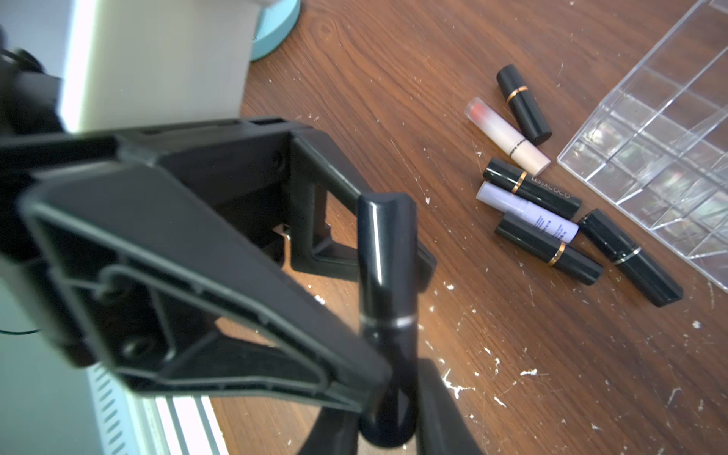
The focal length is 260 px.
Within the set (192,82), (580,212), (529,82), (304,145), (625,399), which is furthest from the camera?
(529,82)

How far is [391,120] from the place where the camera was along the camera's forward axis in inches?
11.82

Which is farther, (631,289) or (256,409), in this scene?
(256,409)

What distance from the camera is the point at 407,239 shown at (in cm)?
8.7

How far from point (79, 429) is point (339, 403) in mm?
413

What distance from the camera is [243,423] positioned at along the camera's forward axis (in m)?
0.24

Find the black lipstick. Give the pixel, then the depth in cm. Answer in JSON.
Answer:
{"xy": [388, 276], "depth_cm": 8.5}

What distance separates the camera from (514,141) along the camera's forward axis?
9.62 inches

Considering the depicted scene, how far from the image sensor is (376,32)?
344mm

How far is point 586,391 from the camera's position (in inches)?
7.72

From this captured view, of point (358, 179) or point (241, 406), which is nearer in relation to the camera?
point (358, 179)

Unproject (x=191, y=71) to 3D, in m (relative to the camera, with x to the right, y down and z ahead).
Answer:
(-0.059, -0.047, 0.081)

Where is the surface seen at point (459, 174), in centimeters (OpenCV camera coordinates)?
(8.7, -5.2, 26.5)

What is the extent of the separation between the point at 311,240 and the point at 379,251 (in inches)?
2.14

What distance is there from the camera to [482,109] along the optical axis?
0.26 meters

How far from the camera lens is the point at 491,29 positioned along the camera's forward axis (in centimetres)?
31.0

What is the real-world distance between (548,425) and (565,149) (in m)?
0.23

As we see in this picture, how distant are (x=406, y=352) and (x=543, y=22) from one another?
38.7cm
